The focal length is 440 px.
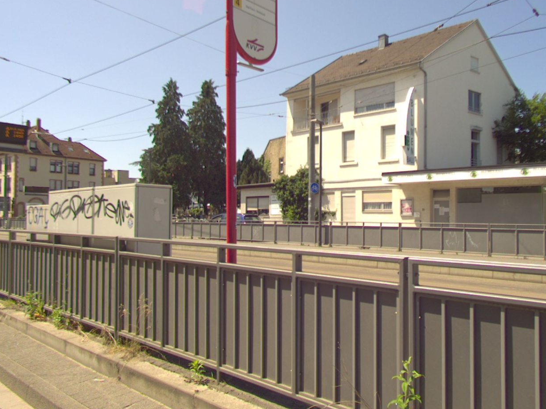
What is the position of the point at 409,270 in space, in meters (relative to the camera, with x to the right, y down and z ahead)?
(3.48, 1.65, 11.09)

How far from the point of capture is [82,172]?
269ft

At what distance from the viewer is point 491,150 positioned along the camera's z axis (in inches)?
1153

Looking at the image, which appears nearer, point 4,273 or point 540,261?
point 4,273

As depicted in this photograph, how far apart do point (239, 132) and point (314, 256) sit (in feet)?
33.3

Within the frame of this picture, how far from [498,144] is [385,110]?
9.59 meters

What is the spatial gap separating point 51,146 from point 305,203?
62970 mm

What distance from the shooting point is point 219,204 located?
166 feet

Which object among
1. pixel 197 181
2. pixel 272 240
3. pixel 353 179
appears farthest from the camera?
pixel 197 181

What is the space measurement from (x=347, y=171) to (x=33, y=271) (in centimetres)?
2491

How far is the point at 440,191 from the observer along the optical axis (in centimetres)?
2497

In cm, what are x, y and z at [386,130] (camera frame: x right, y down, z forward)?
(708, -450, 2714)

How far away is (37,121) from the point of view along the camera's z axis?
79558 mm

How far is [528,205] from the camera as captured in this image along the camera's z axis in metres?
21.4

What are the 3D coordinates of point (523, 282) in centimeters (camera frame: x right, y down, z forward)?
(536, 163, 914)

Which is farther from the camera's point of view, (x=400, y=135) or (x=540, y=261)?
(x=400, y=135)

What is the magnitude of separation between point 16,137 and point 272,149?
5420cm

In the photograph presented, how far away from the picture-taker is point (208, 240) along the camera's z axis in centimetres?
315

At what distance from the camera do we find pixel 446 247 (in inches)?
520

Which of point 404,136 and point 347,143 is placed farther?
point 347,143

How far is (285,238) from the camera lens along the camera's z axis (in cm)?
1780

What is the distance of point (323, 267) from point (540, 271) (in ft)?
17.6

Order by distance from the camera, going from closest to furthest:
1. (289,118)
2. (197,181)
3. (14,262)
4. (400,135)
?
1. (14,262)
2. (400,135)
3. (289,118)
4. (197,181)
